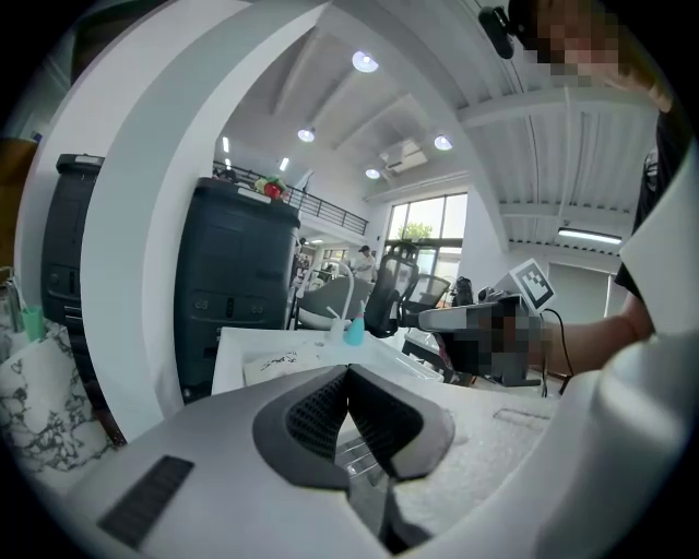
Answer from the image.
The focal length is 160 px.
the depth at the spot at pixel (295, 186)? 5.55 m
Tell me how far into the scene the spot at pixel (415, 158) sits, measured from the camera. 4.73 m
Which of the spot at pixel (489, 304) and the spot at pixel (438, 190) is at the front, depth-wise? The spot at pixel (489, 304)
